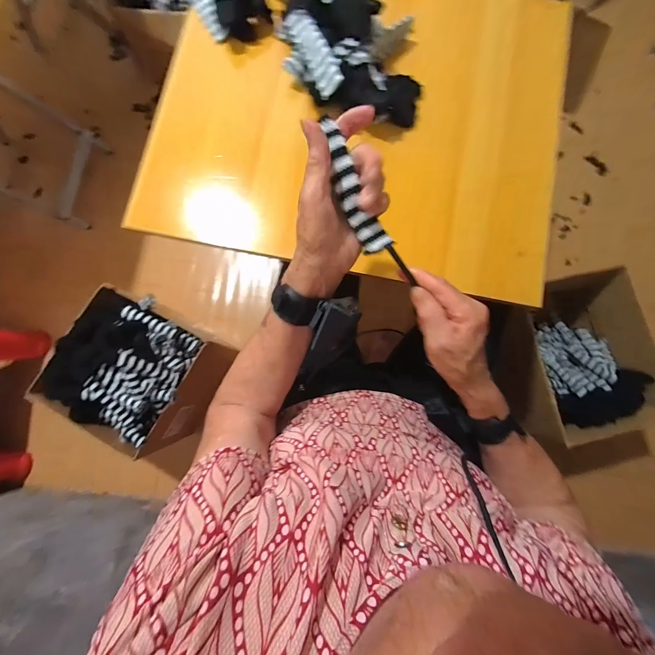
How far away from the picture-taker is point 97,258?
42.25 inches

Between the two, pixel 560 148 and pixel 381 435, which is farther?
pixel 560 148

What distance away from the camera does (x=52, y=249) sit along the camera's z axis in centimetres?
99.2

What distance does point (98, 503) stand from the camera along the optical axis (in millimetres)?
797

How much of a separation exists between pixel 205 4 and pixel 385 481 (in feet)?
2.37

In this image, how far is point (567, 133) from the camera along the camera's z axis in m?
1.02

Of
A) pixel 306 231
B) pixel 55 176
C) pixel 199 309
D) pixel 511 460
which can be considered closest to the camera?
pixel 306 231

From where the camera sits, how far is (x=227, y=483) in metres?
0.24

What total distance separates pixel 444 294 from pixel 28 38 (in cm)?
164.2

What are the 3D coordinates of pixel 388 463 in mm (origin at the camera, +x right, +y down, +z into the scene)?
(60, 133, 295)

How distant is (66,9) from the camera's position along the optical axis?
1031mm

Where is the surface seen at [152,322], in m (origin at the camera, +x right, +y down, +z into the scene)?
(-0.373, -0.012, 0.642)

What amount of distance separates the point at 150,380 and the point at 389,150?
61.1 cm

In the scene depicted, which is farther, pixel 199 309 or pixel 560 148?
pixel 560 148

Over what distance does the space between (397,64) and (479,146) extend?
0.18 m

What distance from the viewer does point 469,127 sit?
0.46 metres

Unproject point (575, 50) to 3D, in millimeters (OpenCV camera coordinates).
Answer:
(850, -950, 1037)

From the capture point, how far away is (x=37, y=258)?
97.3cm

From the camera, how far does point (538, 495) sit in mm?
324

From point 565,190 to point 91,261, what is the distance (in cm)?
164.8

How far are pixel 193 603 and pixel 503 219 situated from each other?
51.9 centimetres

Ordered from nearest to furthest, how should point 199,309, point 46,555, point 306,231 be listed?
point 306,231 < point 46,555 < point 199,309

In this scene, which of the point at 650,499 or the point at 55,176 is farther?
the point at 55,176
